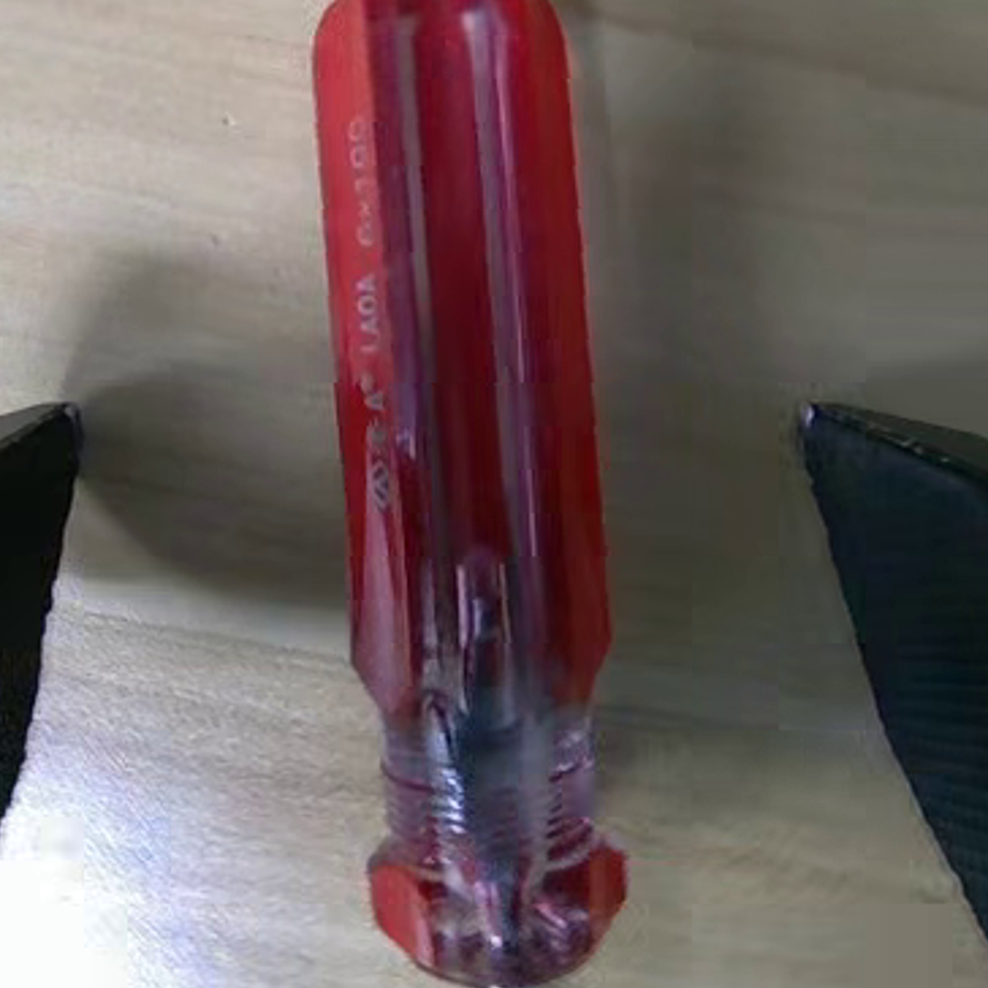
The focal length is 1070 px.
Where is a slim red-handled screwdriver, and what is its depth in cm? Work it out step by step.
Position in the image: (457, 264)
Opposite edges: (345, 485), (597, 468)
Size in pixels = √((597 − 345)² + (485 − 468)²) = 253 px
Physical size ≈ 2.1 cm
Depth = focal length × physical size / size in pixels = 1070 × 2.1 / 253 = 8.9 cm
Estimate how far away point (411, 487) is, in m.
0.087
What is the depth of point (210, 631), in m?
0.101
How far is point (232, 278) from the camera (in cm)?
10.4
